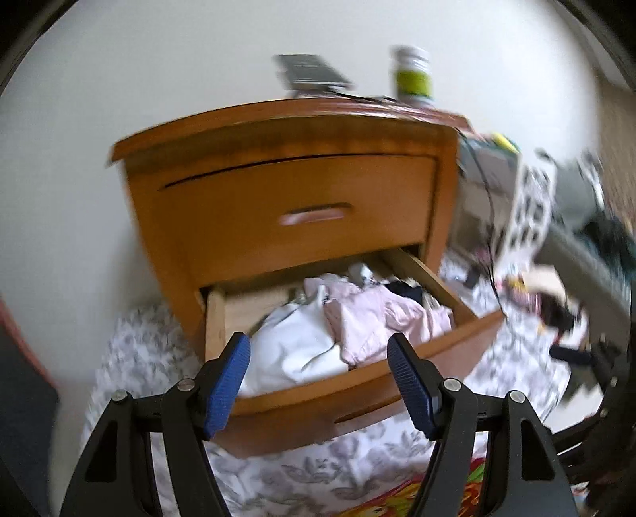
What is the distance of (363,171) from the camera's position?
0.925 ft

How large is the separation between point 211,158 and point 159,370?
532 millimetres

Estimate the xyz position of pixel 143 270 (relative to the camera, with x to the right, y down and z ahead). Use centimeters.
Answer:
(-54.8, -0.8, 62.9)

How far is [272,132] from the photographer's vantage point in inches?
8.87

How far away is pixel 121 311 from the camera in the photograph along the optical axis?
0.67 meters

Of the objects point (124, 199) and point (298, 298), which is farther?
point (124, 199)

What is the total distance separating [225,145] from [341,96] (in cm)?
14.2

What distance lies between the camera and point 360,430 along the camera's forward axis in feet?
1.25

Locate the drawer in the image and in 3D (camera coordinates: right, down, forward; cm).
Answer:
(357, 381), at (3.6, 9.5, 19.7)

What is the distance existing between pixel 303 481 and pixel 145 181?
497 mm

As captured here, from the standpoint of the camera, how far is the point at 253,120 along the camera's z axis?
0.19m

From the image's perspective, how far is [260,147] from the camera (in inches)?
9.13

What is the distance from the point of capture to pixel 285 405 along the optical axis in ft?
0.58

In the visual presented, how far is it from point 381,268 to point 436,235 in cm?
16.5

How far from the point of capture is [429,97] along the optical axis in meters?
0.24

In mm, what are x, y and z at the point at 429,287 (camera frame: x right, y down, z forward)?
(188, 24, 374)

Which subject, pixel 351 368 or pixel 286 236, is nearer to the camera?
pixel 351 368

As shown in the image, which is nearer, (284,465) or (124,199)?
(284,465)
